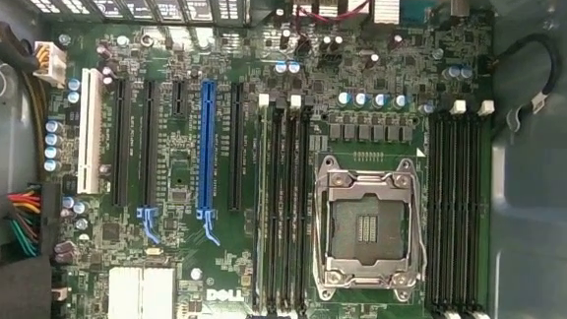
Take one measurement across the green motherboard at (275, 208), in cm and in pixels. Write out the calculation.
Physical size: about 30.2 cm
Opposite edges: (62, 214), (486, 203)
Apparent size = sqrt((486 - 62)^2 + (214 - 203)^2) = 424 px
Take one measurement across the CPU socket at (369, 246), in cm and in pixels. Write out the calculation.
Physical size: about 8.2 cm
Opposite edges: (369, 287), (370, 171)
Apparent size = sqrt((370 - 369)^2 + (287 - 171)^2) = 116 px
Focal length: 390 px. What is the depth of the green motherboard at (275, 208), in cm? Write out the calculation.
Distance = focal length * physical size / apparent size = 390 * 30.2 / 424 = 27.8 cm
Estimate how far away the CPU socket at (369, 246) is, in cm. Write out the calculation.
Distance = focal length * physical size / apparent size = 390 * 8.2 / 116 = 27.6 cm
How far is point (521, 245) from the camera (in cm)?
25.2
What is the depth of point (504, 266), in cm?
26.7
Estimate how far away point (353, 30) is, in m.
0.28
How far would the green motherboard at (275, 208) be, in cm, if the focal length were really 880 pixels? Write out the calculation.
Distance = focal length * physical size / apparent size = 880 * 30.2 / 424 = 62.7 cm
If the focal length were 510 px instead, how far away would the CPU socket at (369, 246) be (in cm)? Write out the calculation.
Distance = focal length * physical size / apparent size = 510 * 8.2 / 116 = 36.1 cm
